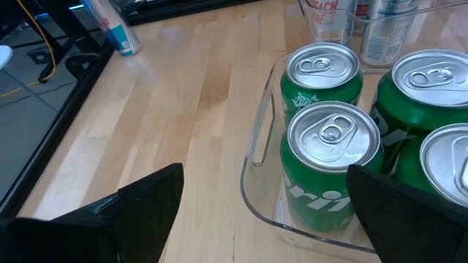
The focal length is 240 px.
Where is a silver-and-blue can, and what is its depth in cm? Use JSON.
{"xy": [118, 29], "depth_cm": 47.0}
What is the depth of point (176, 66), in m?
0.446
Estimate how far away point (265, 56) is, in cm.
40.3
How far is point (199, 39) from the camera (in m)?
0.483
